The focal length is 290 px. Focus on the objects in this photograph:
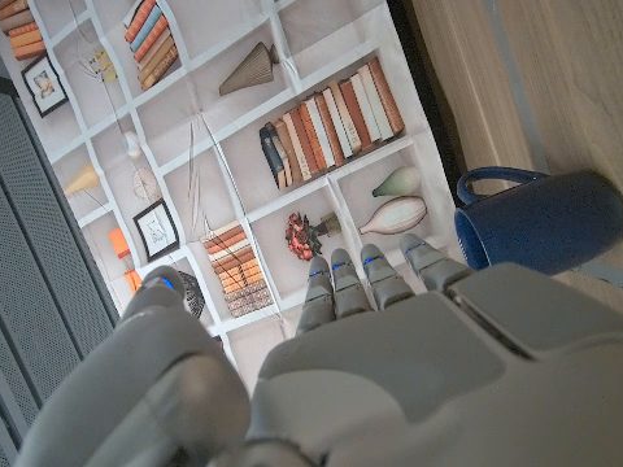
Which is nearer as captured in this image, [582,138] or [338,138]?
[582,138]

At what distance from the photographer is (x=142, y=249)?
0.672m

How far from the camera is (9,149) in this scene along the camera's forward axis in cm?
130.5

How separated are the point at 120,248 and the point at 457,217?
72.7cm

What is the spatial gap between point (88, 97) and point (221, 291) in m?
0.518

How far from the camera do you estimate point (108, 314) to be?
4.844 feet

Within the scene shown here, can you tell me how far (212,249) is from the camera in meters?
0.633

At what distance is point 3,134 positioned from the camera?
51.35 inches

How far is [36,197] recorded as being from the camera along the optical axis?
4.389 ft

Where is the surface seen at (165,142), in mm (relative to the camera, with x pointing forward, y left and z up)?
(627, 325, 185)

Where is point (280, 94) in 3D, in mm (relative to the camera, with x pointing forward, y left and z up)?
(569, 61, 250)

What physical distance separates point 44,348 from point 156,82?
1.198 metres

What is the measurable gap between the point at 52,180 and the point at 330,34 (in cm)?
165.8

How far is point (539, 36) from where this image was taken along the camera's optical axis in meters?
0.267

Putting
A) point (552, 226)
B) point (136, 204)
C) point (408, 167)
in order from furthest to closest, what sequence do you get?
point (136, 204) > point (408, 167) > point (552, 226)

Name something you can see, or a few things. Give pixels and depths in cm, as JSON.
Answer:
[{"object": "cup", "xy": [541, 225], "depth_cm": 25.4}, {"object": "printed bookshelf backdrop", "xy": [277, 144], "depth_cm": 58.5}]

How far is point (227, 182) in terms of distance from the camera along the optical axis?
0.613 meters

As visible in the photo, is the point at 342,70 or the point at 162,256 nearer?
the point at 342,70
